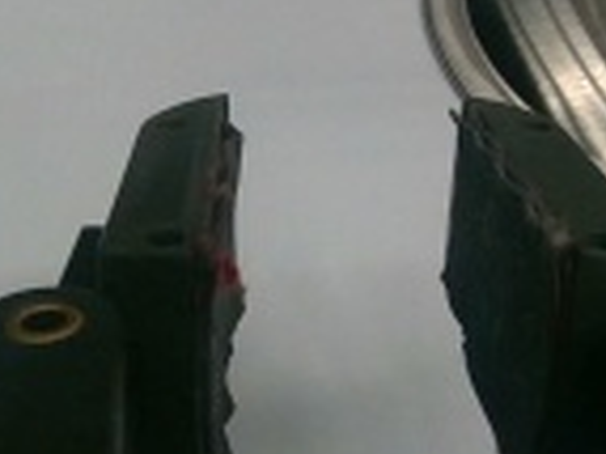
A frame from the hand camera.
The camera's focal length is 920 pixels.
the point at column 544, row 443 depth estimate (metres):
0.081
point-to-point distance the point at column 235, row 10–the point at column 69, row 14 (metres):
0.036
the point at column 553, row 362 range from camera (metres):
0.078
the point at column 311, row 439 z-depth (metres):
0.136
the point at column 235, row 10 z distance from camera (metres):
0.200
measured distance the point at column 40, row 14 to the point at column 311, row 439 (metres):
0.105
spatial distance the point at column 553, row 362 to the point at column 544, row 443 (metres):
0.008
